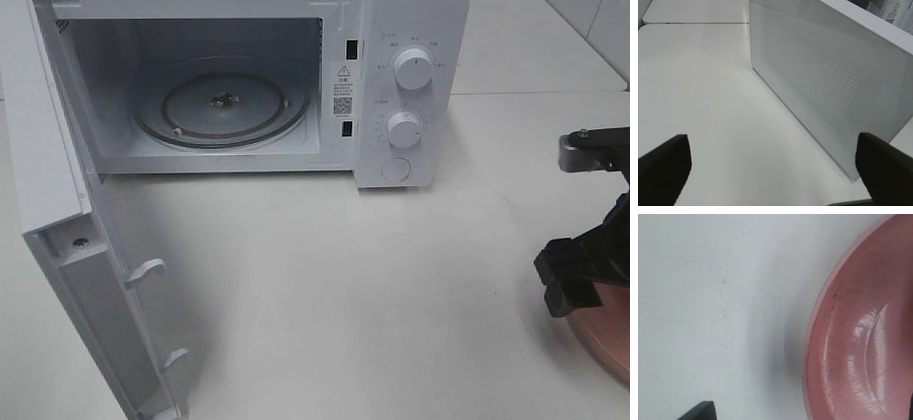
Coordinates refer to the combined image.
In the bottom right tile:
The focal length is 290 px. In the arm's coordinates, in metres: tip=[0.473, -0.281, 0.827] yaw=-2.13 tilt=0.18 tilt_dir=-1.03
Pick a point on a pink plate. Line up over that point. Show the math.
Pink plate: at (865, 357)
Going straight down, the gripper lands at: (796, 367)
Error right in the image ~ 0.044 m
Error up in the image ~ 0.007 m
Image right, in the arm's axes = (cos(yaw), sin(yaw)) = (cos(-2.13), sin(-2.13)) = (-0.531, -0.848)
Image up, in the arm's axes = (-sin(yaw), cos(yaw)) = (0.848, -0.531)
Move = error right * image right + error up * image up = 0.044 * (-0.531, -0.848) + 0.007 * (0.848, -0.531) = (-0.017, -0.041) m
Goal = tip + move = (0.473, -0.281) + (-0.017, -0.041) = (0.456, -0.322) m
Distance to move = sqrt((-0.017)**2 + (-0.041)**2) = 0.044 m
Lined up already (within 0.02 m)? 0.044 >= 0.02, so no
